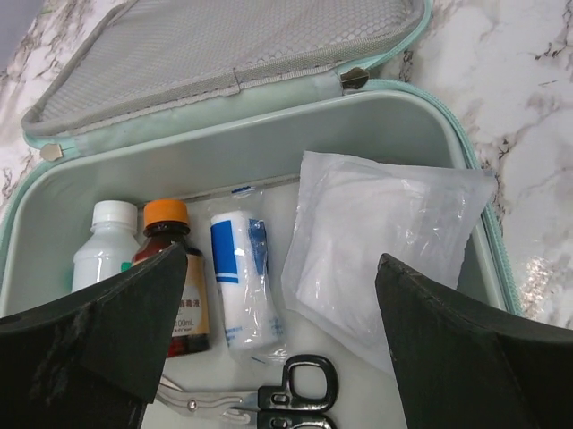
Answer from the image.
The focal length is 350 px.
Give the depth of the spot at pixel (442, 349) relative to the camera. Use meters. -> Roughly 0.085 m
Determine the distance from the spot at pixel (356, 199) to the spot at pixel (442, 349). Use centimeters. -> Roughly 9.5 cm
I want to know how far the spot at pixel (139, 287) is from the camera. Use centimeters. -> Roughly 11.6 cm
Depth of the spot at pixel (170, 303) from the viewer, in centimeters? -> Roughly 14.8 cm
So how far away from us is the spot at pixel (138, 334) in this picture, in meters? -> Roughly 0.116 m
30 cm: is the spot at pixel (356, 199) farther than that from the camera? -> No
